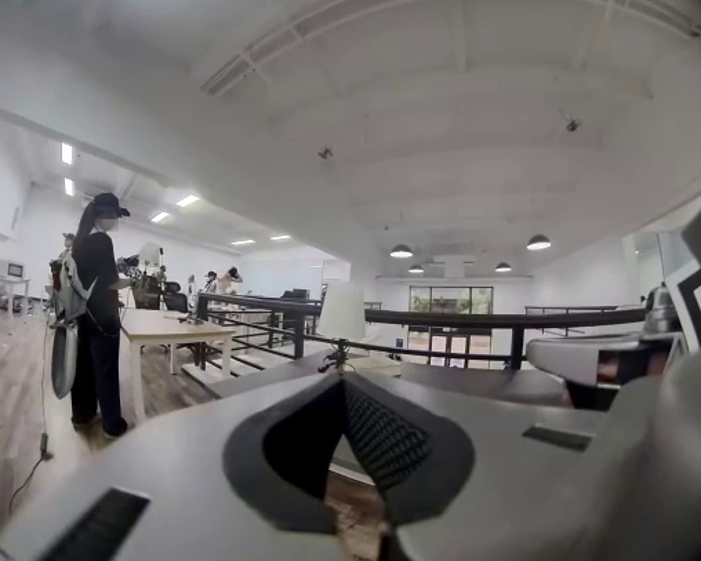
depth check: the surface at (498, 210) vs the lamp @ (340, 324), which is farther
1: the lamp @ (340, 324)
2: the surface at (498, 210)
2
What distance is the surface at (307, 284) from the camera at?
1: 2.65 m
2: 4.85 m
2
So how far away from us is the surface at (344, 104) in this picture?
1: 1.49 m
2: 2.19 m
2
